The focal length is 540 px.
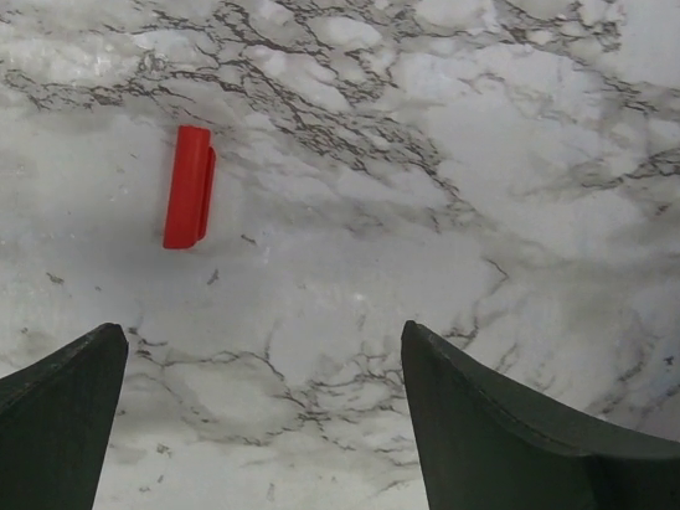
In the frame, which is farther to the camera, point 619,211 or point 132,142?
point 619,211

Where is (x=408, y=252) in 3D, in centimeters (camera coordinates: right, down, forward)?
(2.7, -0.1, 22.3)

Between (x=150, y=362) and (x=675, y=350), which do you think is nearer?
(x=150, y=362)

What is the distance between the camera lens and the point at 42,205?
0.171m

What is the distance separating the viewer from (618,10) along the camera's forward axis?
226 millimetres

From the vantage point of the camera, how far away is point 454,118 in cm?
21.4

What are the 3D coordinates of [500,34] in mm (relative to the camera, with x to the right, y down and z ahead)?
(60, -83, 211)

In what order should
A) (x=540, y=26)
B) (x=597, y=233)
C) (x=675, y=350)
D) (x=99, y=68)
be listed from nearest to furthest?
(x=99, y=68)
(x=540, y=26)
(x=597, y=233)
(x=675, y=350)

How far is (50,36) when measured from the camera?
160mm

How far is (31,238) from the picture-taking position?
173mm

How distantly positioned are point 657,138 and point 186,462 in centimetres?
24.6

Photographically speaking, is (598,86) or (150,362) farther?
(598,86)

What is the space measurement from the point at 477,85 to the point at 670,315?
0.533ft

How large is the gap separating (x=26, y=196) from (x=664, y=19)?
0.256 meters

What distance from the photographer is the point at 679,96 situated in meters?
0.247

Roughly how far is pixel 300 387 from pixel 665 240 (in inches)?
7.29

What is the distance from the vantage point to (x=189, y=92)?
178mm

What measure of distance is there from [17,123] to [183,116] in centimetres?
5.3

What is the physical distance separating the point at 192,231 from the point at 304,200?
1.74 inches

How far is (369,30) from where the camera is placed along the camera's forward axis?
0.636 ft

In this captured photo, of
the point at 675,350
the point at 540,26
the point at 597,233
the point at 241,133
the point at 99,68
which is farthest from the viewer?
the point at 675,350

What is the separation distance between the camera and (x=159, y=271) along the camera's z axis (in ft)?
0.626

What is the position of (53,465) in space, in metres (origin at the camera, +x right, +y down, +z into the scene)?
(-0.053, 0.039, 0.094)
